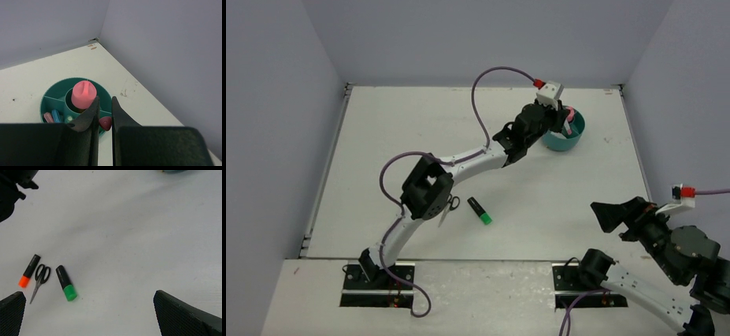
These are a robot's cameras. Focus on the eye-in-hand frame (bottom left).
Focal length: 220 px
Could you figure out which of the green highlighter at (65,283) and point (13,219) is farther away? point (13,219)
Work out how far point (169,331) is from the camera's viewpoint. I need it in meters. 0.119 meters
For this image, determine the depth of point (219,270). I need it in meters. 0.383 meters
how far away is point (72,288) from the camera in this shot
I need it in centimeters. 52.3 centimeters
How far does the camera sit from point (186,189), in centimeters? 47.1 centimeters
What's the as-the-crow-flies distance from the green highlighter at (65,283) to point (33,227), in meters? 0.286 meters
